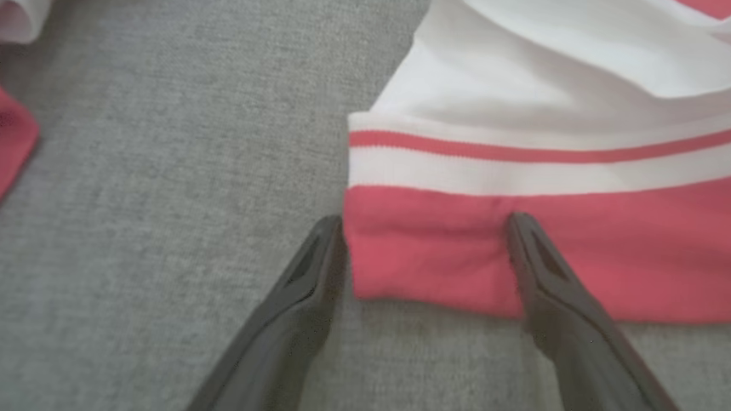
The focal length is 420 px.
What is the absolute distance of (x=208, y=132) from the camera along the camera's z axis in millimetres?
110

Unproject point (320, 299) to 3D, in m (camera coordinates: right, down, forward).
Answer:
(-0.008, 0.018, 0.081)

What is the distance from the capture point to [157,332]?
0.295 ft

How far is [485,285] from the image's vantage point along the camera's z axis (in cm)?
9.5

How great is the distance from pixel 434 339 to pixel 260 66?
0.09 metres

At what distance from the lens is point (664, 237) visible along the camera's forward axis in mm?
97

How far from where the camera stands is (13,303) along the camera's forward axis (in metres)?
0.09

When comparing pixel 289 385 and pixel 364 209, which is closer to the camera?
pixel 289 385

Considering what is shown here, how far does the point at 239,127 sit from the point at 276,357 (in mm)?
63

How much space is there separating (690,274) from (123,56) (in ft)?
0.53

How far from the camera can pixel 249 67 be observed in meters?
0.12

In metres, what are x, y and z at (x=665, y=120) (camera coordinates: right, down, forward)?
(0.079, -0.022, 0.098)

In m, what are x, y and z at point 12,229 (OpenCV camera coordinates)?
(-0.075, 0.005, 0.096)

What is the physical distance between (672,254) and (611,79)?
0.157 feet

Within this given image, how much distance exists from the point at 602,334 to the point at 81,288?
102 millimetres

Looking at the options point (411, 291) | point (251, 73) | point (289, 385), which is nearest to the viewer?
point (289, 385)

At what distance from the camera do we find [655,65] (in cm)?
9.4

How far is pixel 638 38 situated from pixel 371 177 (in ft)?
0.25

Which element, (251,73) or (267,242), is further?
(251,73)

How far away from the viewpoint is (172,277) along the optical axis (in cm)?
9.4

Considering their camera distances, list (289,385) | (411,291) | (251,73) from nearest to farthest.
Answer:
(289,385)
(411,291)
(251,73)

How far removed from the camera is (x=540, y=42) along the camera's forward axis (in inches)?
3.89
